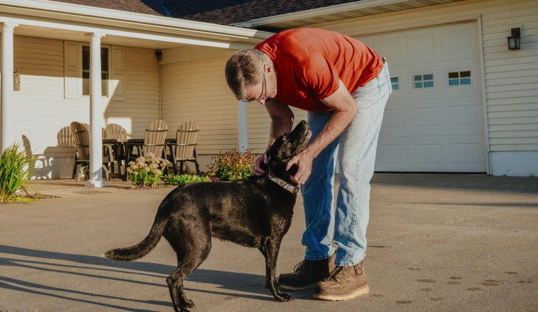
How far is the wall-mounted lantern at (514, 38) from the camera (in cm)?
1047.7
